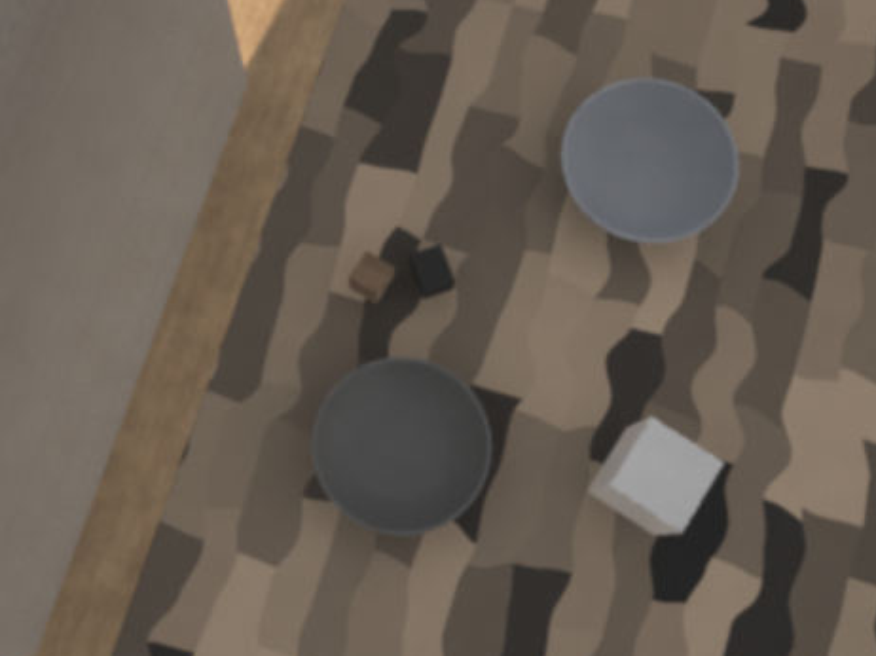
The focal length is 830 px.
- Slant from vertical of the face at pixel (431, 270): 90°
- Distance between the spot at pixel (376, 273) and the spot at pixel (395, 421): 11.7 cm
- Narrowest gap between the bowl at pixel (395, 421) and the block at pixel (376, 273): 5.4 cm
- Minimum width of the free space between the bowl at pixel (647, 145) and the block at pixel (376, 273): 14.9 cm
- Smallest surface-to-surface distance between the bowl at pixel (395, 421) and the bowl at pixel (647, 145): 16.1 cm
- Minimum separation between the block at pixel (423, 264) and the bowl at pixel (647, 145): 10.7 cm
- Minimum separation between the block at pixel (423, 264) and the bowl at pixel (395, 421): 5.8 cm
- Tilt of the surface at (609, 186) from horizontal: 1°
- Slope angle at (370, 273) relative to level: 1°
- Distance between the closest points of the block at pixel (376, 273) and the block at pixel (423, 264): 1.7 cm
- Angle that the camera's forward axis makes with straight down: 16°
